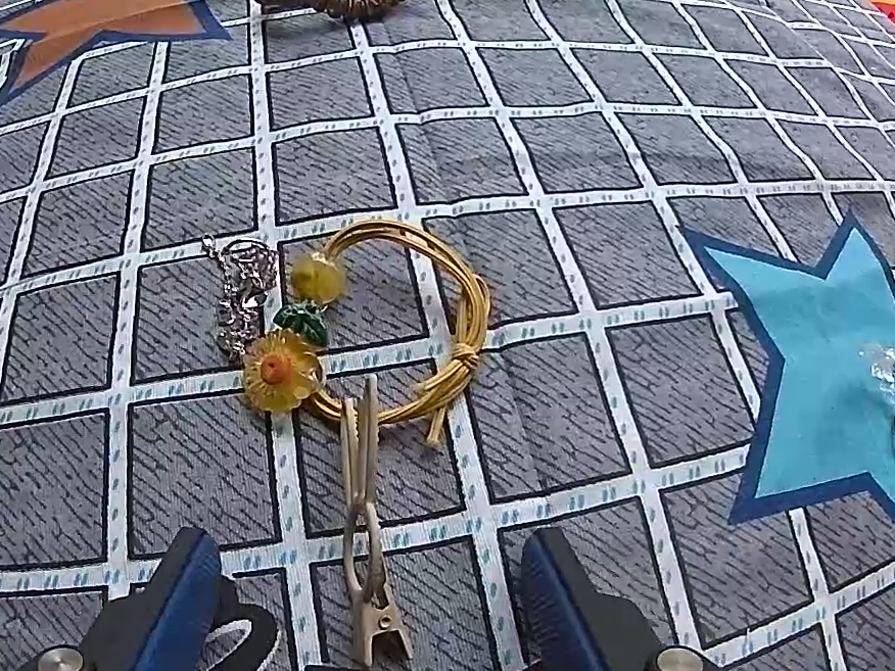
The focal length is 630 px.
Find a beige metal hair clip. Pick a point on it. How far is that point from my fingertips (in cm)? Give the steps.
Where the fingertips would meet: pixel (367, 542), depth ≈ 13.1 cm
Beige metal hair clip: pixel (375, 617), depth ≈ 11.7 cm
Forward = object depth − fingertip depth = 11.7 − 13.1 = -1.4 cm
Right of the fingertips ≈ 0.2 cm
Down from the fingertips ≈ 1.2 cm
Total distance = √(forward² + right² + down²) = √((-1.4)² + 0.2² + 1.2²) = 1.9 cm
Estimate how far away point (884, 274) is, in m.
0.16
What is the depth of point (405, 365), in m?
0.15
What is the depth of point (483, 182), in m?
0.18
